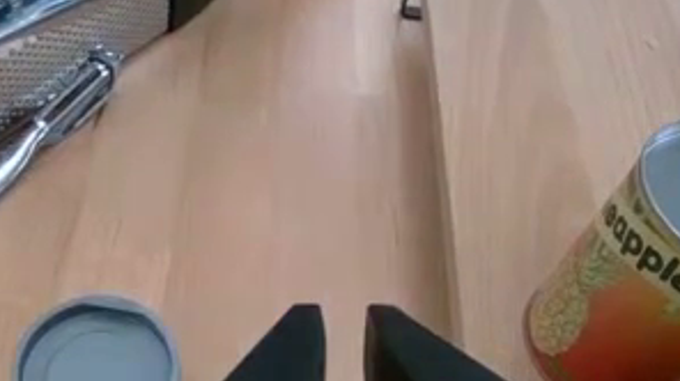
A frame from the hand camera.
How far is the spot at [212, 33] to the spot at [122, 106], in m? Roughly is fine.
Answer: 0.08 metres
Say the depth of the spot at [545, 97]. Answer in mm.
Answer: 408 millimetres
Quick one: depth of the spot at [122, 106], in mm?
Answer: 414 millimetres
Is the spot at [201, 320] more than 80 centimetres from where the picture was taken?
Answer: No
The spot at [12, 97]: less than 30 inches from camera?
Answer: Yes
